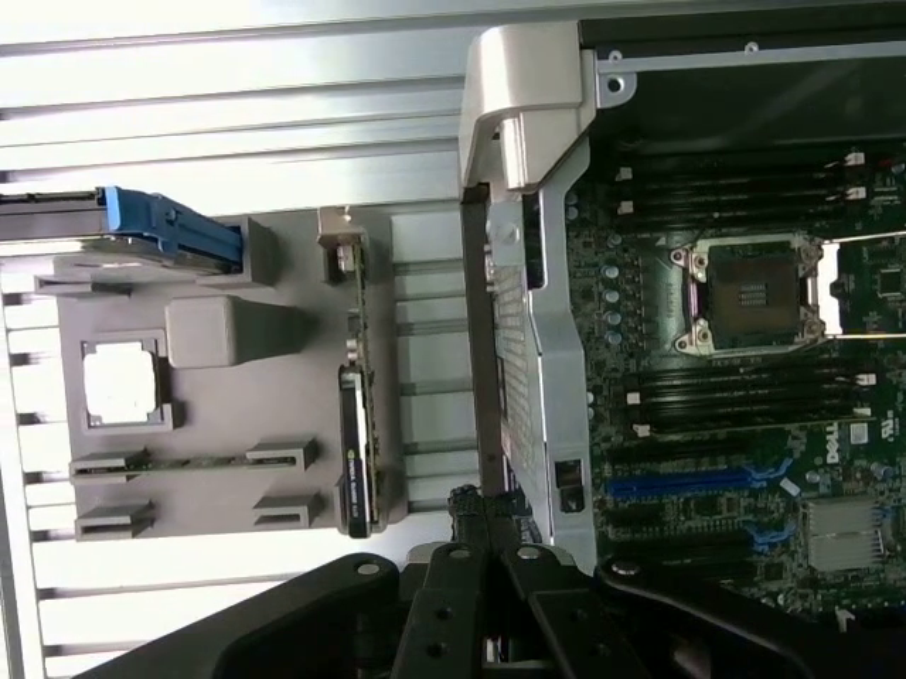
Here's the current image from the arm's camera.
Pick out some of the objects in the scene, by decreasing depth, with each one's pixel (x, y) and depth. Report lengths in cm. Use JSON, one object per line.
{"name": "gray parts tray", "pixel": [255, 444], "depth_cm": 36.1}
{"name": "green computer motherboard", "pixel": [741, 317], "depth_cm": 35.2}
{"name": "open metal computer case", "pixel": [685, 260], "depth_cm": 35.0}
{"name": "gray plastic block", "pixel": [293, 511], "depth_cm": 34.6}
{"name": "gray plastic block", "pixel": [305, 453], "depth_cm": 34.6}
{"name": "gray plastic block", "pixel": [81, 468], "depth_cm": 34.3}
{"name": "gray plastic block", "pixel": [123, 521], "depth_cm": 34.2}
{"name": "gray plastic block", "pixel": [261, 262], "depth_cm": 33.7}
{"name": "gray plastic block", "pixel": [84, 290], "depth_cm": 32.3}
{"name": "gray plastic block", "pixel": [217, 331], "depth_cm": 22.2}

